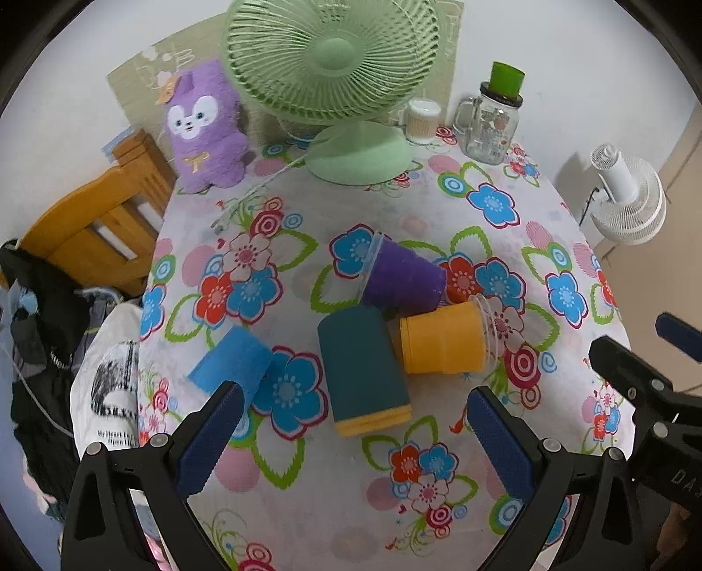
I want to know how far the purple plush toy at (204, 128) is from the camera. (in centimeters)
28.7 cm or so.

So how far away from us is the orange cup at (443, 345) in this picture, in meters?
I'd estimate 0.216 m.

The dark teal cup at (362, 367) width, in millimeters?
Approximately 63 mm.

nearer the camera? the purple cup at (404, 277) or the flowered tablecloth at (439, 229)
The purple cup is nearer.

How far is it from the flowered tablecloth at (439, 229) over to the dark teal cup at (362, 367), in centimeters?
My estimate is 21.7 cm.

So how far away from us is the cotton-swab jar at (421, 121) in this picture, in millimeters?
365 mm, roughly.

